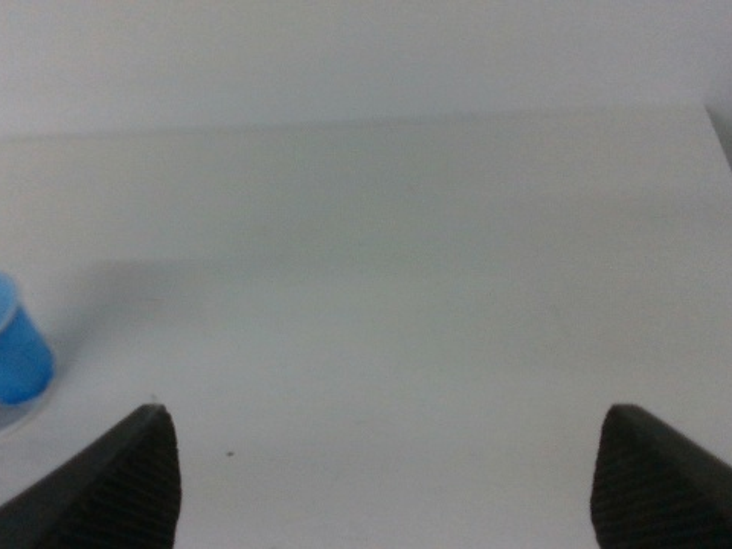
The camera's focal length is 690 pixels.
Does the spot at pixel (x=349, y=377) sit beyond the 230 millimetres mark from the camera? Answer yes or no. Yes.
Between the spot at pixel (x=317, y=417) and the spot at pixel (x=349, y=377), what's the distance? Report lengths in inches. About 1.4 inches.
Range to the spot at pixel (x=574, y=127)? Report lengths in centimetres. About 63.7 centimetres.
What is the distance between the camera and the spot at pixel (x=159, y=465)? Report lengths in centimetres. About 10.7 centimetres.
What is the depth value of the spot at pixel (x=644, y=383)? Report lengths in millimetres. About 450 millimetres.
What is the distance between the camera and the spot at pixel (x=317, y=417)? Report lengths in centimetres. About 45.1 centimetres.
